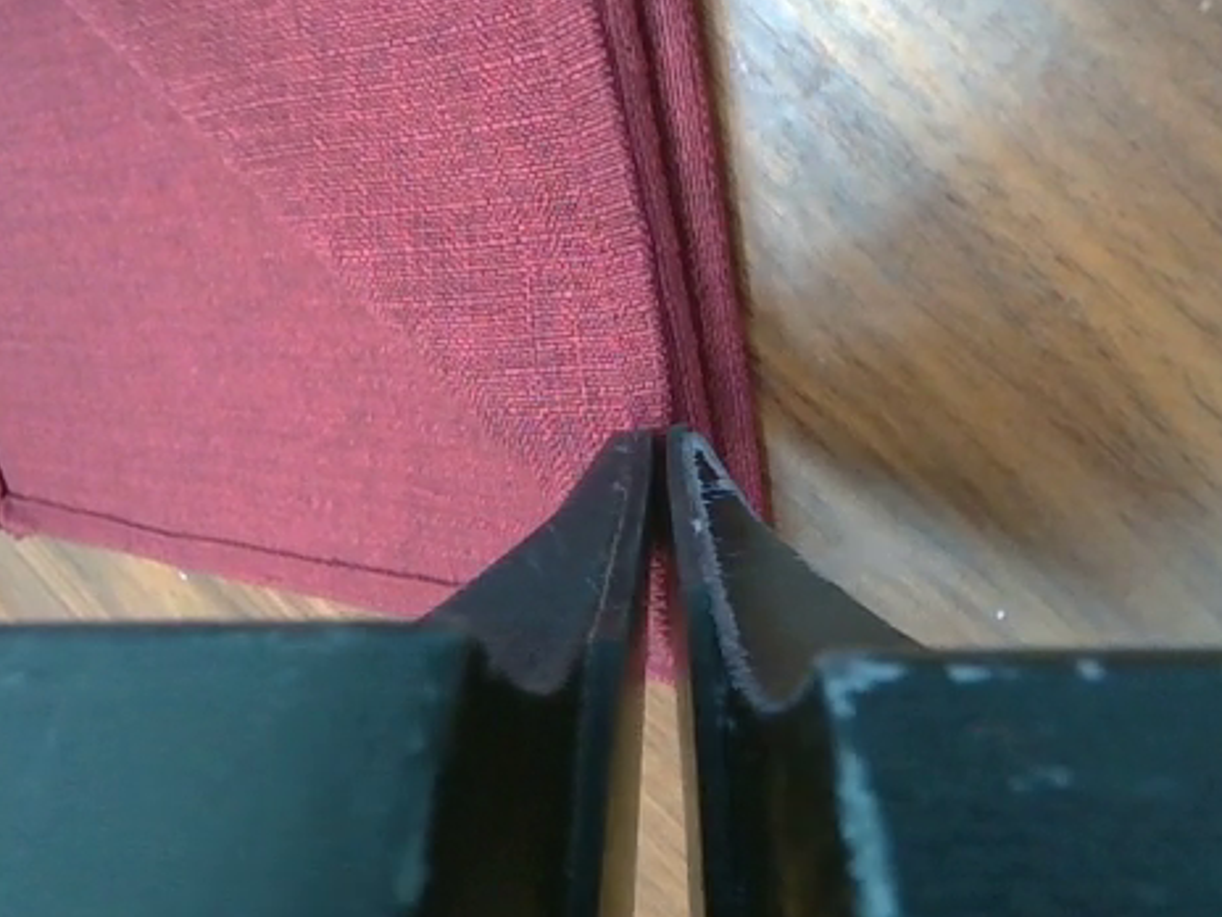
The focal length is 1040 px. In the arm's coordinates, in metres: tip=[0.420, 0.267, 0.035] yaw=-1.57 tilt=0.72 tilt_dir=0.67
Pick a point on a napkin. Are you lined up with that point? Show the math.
Napkin: pixel (277, 127)
Where the gripper would land if it went straight down: (656, 451)
Offset right in the picture ~ -0.083 m
Offset up in the picture ~ 0.039 m
Picture right, in the arm's axes = (cos(yaw), sin(yaw)) = (cos(-1.57), sin(-1.57)) = (0.001, -1.000)
Picture up, in the arm's axes = (-sin(yaw), cos(yaw)) = (1.000, 0.001)
Move = offset right * picture right + offset up * picture up = -0.083 * (0.001, -1.000) + 0.039 * (1.000, 0.001) = (0.039, 0.083) m
Target = tip + move = (0.420, 0.267) + (0.039, 0.083) = (0.459, 0.350) m
Length of the move = sqrt(0.039**2 + 0.083**2) = 0.092 m
Lined up (within 0.02 m)? 0.092 >= 0.02, so no
